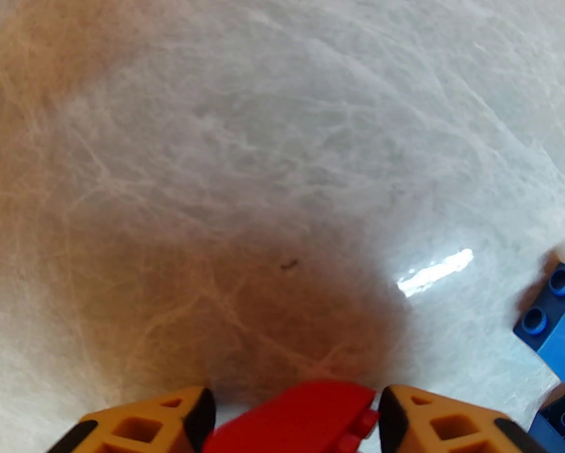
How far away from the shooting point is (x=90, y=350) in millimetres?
86

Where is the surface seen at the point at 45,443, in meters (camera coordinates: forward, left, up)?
(0.098, 0.108, -0.098)

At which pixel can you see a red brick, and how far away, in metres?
(294,428), 0.073 metres

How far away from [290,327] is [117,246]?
5.0cm

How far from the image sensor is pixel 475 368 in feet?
0.317

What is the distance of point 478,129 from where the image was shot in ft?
0.256

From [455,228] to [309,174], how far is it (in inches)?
1.67

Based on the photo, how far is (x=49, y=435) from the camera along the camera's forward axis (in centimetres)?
9.7

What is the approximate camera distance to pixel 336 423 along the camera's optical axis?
0.241 feet

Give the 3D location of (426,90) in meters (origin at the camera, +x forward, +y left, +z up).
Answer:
(0.075, -0.036, 0.034)

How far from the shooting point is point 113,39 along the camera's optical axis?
0.067m

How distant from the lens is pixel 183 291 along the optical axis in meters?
0.083

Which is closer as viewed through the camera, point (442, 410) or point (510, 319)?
point (442, 410)

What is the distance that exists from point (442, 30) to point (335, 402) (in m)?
0.102

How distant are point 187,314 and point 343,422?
49 millimetres

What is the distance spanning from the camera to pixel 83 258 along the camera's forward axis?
3.14 inches
